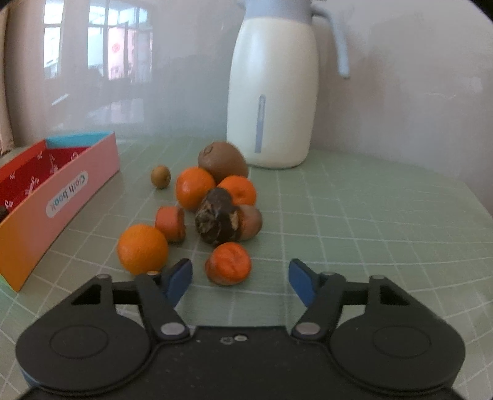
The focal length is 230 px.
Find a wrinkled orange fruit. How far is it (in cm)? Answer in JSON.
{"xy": [229, 267], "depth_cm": 15.0}
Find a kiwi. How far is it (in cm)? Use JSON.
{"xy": [223, 162], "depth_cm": 22.3}
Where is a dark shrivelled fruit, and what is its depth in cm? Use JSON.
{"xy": [217, 220], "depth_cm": 16.6}
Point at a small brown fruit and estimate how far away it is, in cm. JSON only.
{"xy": [160, 177], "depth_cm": 24.7}
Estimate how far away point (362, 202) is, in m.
0.257
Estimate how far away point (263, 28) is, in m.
0.218
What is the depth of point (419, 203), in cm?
26.4
